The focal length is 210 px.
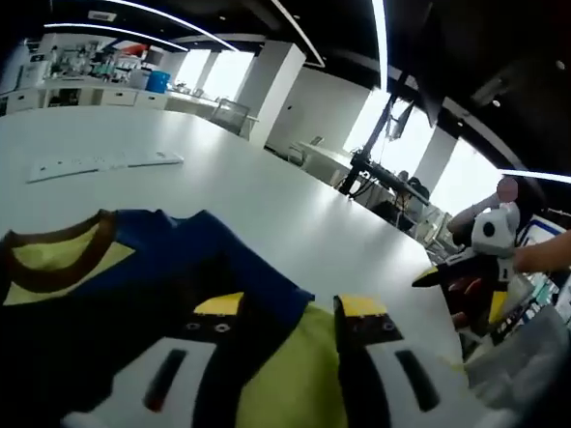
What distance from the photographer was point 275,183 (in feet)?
1.481

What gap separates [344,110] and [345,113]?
78 millimetres

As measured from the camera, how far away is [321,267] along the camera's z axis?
0.244m

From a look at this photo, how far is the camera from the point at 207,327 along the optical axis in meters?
0.080

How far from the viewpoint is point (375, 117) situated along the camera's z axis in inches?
163.79

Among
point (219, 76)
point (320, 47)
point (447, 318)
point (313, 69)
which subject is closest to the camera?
point (447, 318)

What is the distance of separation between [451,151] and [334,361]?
17.654ft

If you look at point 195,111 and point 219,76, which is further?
point 219,76

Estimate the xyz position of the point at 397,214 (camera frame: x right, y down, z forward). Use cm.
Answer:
(136.6, 1.6, 222.3)

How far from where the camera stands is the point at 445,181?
3.640 meters

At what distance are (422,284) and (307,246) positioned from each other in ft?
0.635

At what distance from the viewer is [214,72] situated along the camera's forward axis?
4.777 metres

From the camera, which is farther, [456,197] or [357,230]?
[456,197]

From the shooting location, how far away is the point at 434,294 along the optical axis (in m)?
0.298

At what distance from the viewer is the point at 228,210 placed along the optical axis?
0.268 m

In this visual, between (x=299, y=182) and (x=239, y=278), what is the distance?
0.408 meters

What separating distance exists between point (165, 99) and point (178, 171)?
2218 millimetres

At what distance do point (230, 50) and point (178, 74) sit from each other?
2.066 meters

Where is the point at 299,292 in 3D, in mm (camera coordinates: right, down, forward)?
(12, 69, 170)

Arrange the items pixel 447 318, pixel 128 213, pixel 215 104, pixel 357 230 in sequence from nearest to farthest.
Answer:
pixel 128 213 → pixel 447 318 → pixel 357 230 → pixel 215 104

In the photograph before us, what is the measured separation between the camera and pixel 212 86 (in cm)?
486.7

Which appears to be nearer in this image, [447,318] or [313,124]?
[447,318]

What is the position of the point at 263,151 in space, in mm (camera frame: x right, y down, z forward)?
(-81, -226, 709)
